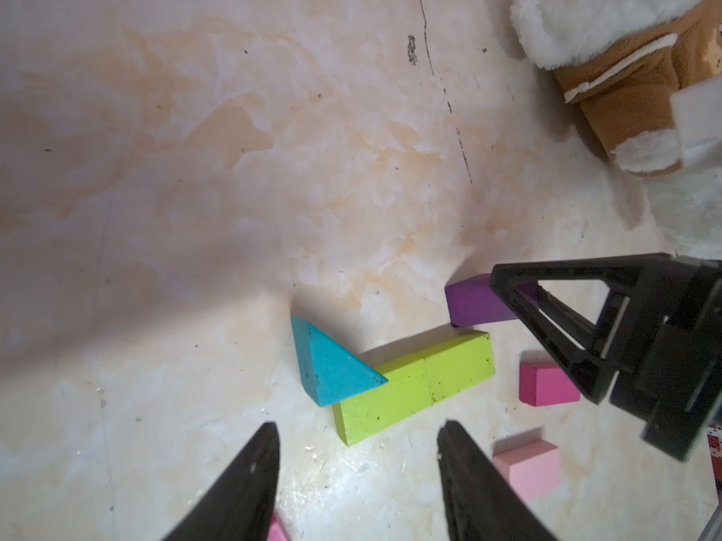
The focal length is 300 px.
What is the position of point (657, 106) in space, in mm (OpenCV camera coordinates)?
(227, -118, 233)

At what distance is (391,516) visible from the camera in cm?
19.3

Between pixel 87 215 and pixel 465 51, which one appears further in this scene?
pixel 465 51

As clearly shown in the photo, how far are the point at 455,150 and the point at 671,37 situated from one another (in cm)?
16.8

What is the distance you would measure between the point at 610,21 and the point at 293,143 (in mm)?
247

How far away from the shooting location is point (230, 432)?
15.4 cm

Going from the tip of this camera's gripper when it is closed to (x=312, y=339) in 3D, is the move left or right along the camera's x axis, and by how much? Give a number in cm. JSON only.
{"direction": "left", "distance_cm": 2.2}

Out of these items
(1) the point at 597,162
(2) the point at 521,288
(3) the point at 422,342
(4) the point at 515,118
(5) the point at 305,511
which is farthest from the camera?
(1) the point at 597,162

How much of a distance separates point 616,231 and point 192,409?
0.42m

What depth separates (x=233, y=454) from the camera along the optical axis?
0.15 meters

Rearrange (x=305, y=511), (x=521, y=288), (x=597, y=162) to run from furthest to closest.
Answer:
(x=597, y=162) → (x=521, y=288) → (x=305, y=511)

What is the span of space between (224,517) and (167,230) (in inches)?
4.94

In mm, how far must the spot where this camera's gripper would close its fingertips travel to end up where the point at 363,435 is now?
84

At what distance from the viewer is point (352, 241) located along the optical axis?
0.19 m

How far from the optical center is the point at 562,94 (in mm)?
301

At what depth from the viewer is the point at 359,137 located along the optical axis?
196 mm

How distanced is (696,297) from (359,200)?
0.16m

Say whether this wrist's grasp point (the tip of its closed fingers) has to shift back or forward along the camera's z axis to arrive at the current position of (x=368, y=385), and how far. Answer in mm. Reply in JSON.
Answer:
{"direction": "forward", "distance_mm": 61}

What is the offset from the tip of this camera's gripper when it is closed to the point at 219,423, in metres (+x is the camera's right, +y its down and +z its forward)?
(-0.070, 0.022, 0.056)

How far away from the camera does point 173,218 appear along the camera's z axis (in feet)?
0.48

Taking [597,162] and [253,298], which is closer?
[253,298]

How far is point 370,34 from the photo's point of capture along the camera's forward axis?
0.668 feet

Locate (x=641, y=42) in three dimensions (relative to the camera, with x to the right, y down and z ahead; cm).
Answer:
(20.8, -15.9, 22.6)

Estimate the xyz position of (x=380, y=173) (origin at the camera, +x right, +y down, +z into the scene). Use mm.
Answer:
(13, -60, 202)

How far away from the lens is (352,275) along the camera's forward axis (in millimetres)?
189

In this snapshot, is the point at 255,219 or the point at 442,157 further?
the point at 442,157

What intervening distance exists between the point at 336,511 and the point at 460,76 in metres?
0.30
